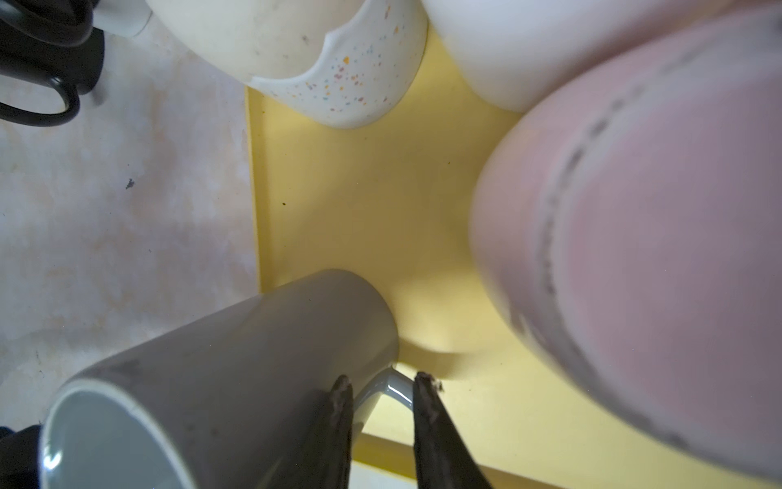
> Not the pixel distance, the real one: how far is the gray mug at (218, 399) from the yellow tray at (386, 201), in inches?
4.4 inches or so.
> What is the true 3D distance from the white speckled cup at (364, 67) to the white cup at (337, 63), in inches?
Straight line: 0.5 inches.
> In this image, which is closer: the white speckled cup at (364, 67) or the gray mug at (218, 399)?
the gray mug
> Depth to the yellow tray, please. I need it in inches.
I'd say 6.1 inches.
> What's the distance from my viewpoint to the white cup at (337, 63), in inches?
Approximately 4.0 inches.
